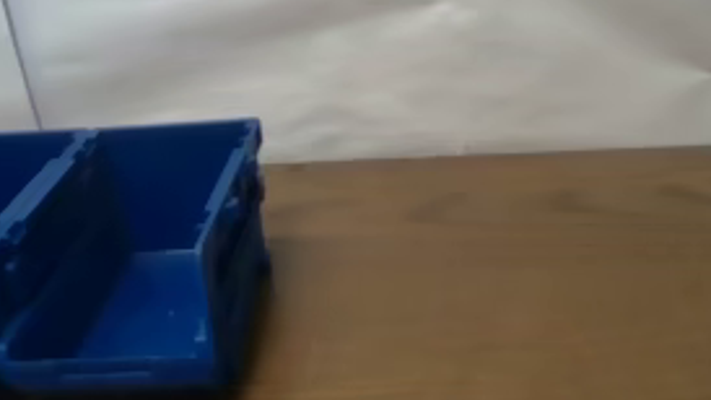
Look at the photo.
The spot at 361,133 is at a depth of twenty-four inches.
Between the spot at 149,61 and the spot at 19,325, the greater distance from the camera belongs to the spot at 149,61.
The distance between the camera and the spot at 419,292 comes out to eighteen inches.
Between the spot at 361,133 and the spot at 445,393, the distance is ten inches.
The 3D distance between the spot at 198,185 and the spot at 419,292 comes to five inches.
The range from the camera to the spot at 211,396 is fifteen inches.
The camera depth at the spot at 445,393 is fifteen inches.
